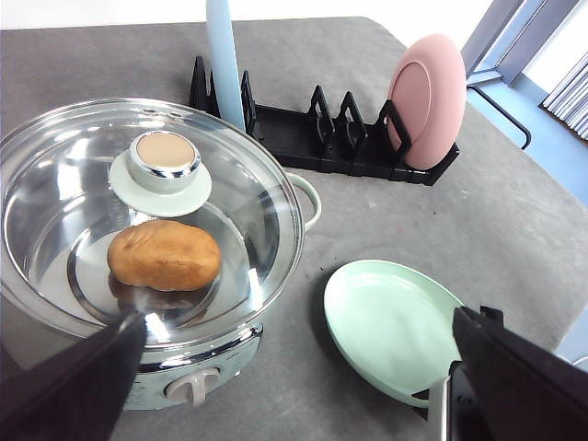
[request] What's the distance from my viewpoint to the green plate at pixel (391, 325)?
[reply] Around 0.500 metres
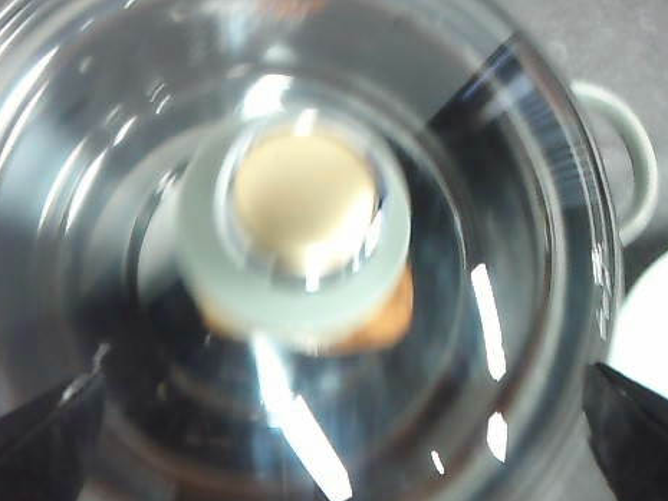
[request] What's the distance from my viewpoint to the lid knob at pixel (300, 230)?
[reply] Around 0.171 metres
